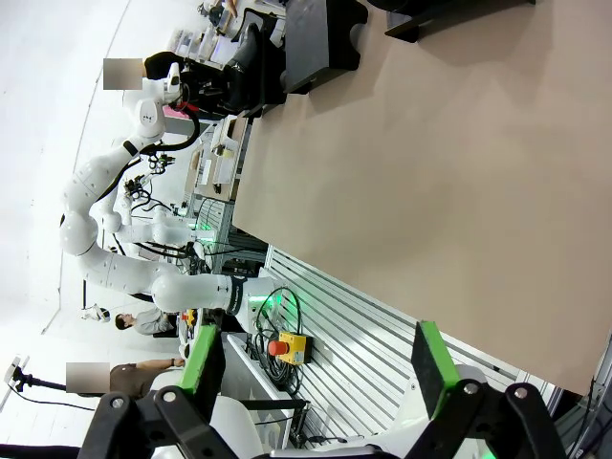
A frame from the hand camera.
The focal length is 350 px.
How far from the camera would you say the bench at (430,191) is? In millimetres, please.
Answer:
411 millimetres
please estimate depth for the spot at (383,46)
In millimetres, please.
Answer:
542 millimetres
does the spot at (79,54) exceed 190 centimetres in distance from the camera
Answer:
Yes
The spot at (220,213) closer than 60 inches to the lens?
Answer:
No
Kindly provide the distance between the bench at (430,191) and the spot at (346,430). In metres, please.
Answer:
0.560 metres
